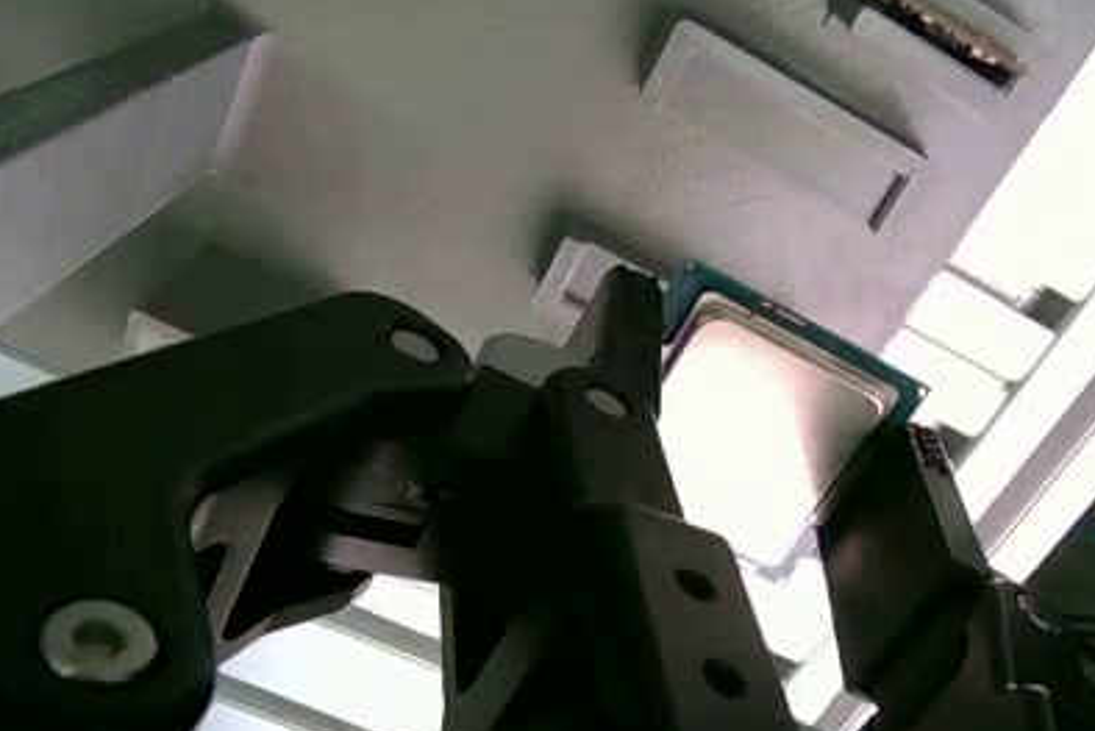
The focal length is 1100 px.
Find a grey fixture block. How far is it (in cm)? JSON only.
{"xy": [704, 79], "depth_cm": 20.9}
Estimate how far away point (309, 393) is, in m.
0.096
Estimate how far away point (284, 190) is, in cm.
22.9
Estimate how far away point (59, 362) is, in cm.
25.1
